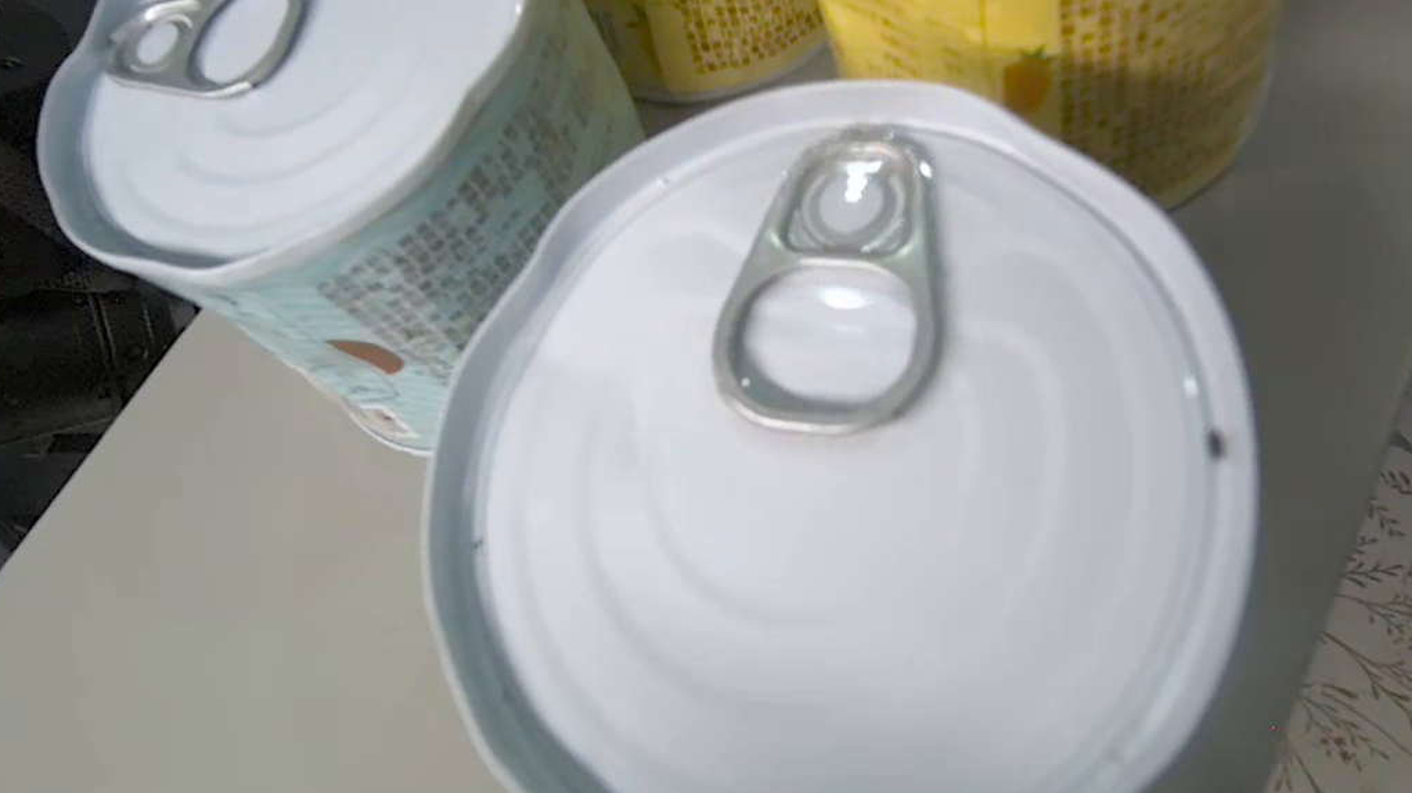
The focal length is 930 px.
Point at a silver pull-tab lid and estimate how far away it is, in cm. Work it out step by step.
Location: (847, 229)
Edge pixels: (786, 429), (915, 147)
Apparent span = sqrt((915 - 786)^2 + (429 - 147)^2) = 310 px
Real span: about 3.0 cm
Distance = focal length * real span / apparent span = 930 * 3.0 / 310 = 9.0 cm
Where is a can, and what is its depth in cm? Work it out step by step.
Location: (839, 523)
Edge pixels: (441, 448), (1254, 554)
Apparent span = sqrt((1254 - 441)^2 + (554 - 448)^2) = 820 px
Real span: about 7.4 cm
Distance = focal length * real span / apparent span = 930 * 7.4 / 820 = 8.4 cm
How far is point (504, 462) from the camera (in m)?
0.093
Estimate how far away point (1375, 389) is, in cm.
13.4
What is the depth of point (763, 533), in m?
0.084
